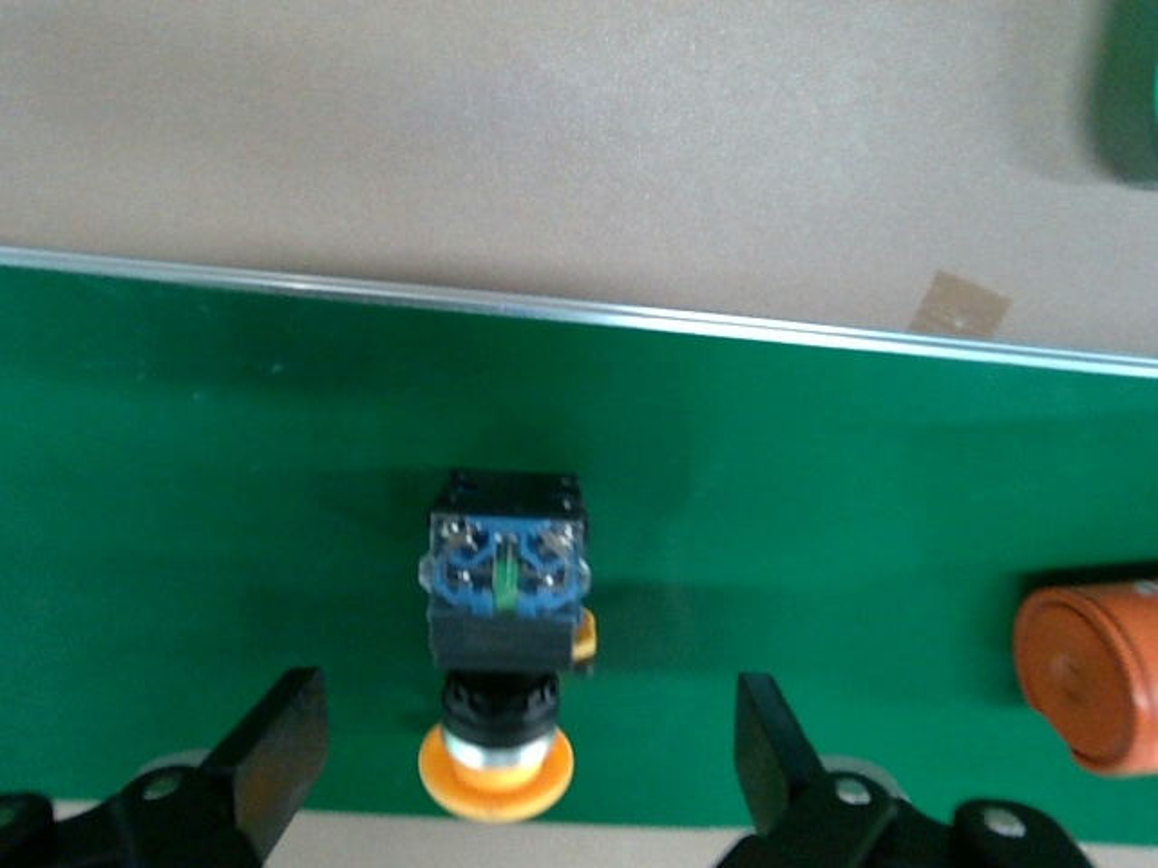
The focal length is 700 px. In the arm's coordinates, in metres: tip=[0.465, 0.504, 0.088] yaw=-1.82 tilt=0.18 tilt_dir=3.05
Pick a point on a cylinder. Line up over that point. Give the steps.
Cylinder: pixel (1090, 695)
Where the gripper would land: (537, 691)
Offset right in the image ≈ 0.140 m
Offset up in the image ≈ -0.010 m
Image right, in the arm's axes = (cos(yaw), sin(yaw)) = (cos(-1.82), sin(-1.82)) = (-0.247, -0.969)
Image up, in the arm's axes = (-sin(yaw), cos(yaw)) = (0.969, -0.247)
Move = offset right · image right + offset up · image up = 0.140 · (-0.247, -0.969) + (-0.010) · (0.969, -0.247) = (-0.044, -0.133) m
New position = tip + move = (0.465, 0.504) + (-0.044, -0.133) = (0.421, 0.371) m
Distance to move = √((-0.044)² + (-0.133)²) = 0.140 m
Already lined up (within 0.02 m)? 0.140 ≥ 0.02, so no
